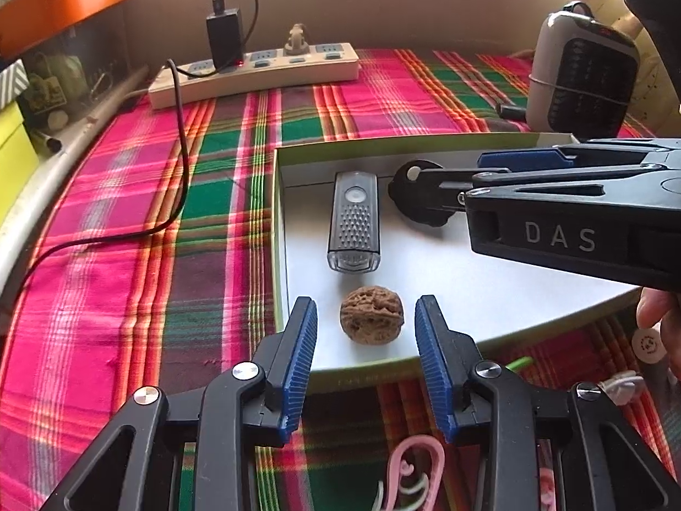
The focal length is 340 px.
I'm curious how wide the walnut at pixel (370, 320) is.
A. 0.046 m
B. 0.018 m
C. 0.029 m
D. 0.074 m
C
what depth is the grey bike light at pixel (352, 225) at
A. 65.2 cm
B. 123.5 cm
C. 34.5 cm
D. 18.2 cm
D
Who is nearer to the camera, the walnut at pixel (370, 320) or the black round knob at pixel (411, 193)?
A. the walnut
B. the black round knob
A
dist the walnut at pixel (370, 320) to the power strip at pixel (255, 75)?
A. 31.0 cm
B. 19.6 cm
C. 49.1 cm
A
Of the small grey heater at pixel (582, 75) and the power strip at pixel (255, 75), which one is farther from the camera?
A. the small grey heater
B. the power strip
B
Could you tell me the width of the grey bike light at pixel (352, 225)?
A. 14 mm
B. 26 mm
B
